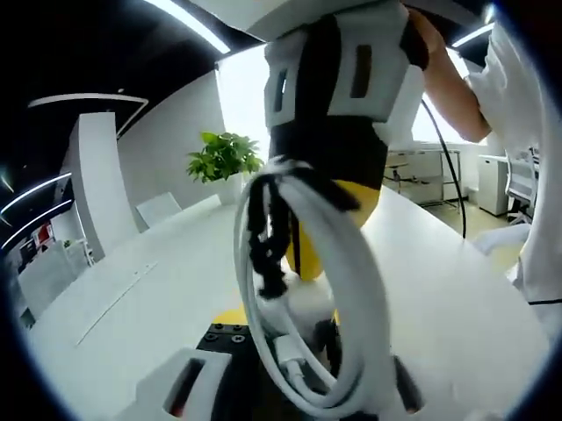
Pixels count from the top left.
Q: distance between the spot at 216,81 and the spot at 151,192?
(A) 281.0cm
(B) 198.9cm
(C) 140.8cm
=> (B) 198.9cm
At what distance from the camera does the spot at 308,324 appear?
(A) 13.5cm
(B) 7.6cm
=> (B) 7.6cm
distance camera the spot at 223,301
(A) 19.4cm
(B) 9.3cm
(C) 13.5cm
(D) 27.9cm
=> (A) 19.4cm
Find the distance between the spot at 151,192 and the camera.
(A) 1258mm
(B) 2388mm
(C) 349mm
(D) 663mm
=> (B) 2388mm
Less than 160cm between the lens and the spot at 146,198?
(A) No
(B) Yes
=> (A) No
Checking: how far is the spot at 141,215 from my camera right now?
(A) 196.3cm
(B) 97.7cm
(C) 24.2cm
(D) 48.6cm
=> (B) 97.7cm
